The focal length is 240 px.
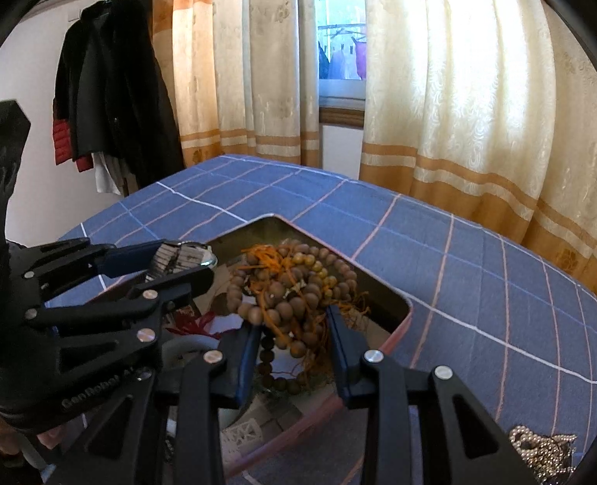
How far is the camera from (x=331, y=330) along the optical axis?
92 millimetres

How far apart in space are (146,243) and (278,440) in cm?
14.0

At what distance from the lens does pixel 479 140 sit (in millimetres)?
423

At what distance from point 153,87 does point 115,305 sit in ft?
3.346

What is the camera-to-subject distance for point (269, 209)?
31.0 cm

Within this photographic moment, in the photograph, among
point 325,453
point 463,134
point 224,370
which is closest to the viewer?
point 224,370

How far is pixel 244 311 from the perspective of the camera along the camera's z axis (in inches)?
3.84

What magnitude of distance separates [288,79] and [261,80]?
96mm

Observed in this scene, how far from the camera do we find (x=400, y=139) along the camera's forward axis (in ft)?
1.976

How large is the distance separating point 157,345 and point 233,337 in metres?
0.031

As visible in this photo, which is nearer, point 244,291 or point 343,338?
point 343,338

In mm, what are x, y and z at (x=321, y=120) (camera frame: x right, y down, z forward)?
(86, -434, 762)

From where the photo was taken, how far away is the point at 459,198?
1.757ft

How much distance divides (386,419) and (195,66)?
1.154 metres

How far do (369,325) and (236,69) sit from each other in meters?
0.957

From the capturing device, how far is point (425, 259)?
0.231 m

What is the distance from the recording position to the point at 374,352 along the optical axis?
0.243ft

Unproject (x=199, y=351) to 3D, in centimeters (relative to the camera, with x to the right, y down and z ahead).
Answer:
(-7.0, 7.8, 14.7)

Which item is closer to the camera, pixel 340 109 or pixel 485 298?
pixel 485 298

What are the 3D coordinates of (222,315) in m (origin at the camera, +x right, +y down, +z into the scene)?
(-0.061, 0.058, 0.176)

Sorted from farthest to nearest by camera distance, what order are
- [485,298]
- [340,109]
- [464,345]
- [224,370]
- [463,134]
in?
1. [340,109]
2. [463,134]
3. [485,298]
4. [464,345]
5. [224,370]

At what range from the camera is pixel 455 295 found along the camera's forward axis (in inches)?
7.41

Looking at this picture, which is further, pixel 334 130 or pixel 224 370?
pixel 334 130
